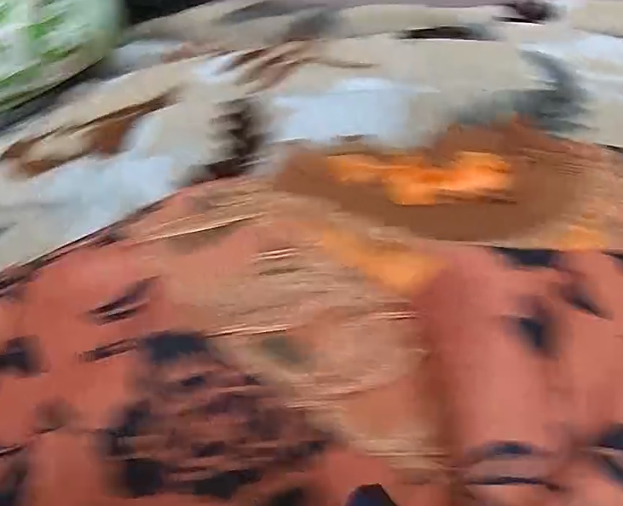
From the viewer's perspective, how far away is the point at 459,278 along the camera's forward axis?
190mm

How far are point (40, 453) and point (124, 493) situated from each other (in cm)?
3.8

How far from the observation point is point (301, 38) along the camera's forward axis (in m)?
0.421

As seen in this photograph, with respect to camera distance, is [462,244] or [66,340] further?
[462,244]

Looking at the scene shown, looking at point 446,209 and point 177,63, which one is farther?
point 177,63

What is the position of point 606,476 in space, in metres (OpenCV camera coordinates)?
(0.091, 0.057, 0.126)

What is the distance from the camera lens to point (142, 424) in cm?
16.1

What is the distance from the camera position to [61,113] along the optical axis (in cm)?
39.6

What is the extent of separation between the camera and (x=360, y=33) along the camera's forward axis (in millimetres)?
424

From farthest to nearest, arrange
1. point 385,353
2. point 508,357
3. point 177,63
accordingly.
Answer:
1. point 177,63
2. point 385,353
3. point 508,357

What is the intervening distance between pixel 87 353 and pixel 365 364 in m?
0.107

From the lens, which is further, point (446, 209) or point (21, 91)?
point (21, 91)

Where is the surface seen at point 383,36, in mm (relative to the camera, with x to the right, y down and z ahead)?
(69, -181, 413)

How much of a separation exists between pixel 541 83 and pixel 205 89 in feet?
0.813

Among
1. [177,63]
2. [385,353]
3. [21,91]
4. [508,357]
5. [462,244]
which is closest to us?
[508,357]

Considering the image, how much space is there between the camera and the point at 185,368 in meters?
0.179

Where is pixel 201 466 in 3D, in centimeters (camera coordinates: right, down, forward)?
(-3.2, 6.6, 15.0)

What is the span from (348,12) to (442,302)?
0.343 metres

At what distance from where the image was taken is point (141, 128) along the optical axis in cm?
32.7

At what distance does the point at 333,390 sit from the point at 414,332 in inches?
1.55

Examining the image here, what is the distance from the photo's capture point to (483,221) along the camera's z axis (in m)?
0.230

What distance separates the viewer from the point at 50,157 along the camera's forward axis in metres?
0.315

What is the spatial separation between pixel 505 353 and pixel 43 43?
36.7cm
